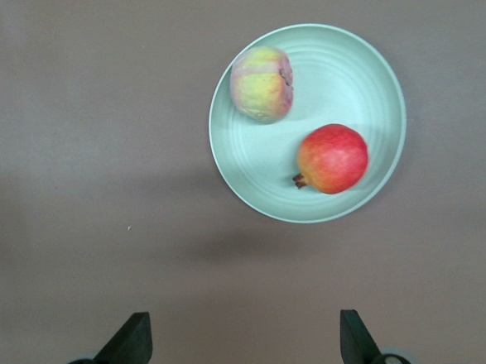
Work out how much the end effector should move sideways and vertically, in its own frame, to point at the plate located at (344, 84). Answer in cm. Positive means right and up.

10.4, 16.9

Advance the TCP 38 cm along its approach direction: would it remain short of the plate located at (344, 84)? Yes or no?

No

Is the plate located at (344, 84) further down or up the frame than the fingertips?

Up

